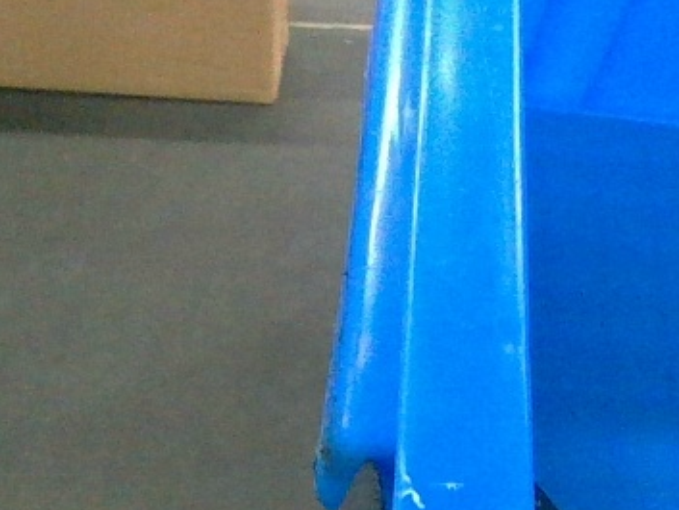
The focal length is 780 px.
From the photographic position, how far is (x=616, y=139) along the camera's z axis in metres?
0.31

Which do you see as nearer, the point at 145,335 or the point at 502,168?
the point at 502,168

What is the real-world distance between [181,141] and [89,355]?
362 millimetres

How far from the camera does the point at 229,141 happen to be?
2.833 ft

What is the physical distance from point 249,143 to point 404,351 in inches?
30.80

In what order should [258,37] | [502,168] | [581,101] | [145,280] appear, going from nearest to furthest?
[502,168], [581,101], [145,280], [258,37]

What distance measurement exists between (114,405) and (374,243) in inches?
18.19

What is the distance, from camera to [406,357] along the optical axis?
8.6 cm

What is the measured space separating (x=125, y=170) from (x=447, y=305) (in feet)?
2.56

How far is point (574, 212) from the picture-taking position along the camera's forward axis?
0.951 ft

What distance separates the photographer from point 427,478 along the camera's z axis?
0.08 metres

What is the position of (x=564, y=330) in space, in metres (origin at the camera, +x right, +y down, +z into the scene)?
(0.080, 0.027, 0.273)

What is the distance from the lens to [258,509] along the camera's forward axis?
0.45 m

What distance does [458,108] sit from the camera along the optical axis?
108 mm

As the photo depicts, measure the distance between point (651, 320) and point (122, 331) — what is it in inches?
16.94

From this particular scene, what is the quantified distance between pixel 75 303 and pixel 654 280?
47.3 centimetres

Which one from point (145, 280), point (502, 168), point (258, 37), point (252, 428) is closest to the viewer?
point (502, 168)

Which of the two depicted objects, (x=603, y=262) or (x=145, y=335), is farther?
(x=145, y=335)

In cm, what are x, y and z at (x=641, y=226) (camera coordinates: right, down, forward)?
(11.4, -1.1, 28.9)

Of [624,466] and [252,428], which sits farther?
[252,428]

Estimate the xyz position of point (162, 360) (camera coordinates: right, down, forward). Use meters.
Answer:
(-0.129, 0.078, 0.572)

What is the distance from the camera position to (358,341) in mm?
100

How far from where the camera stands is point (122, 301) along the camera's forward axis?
2.080ft
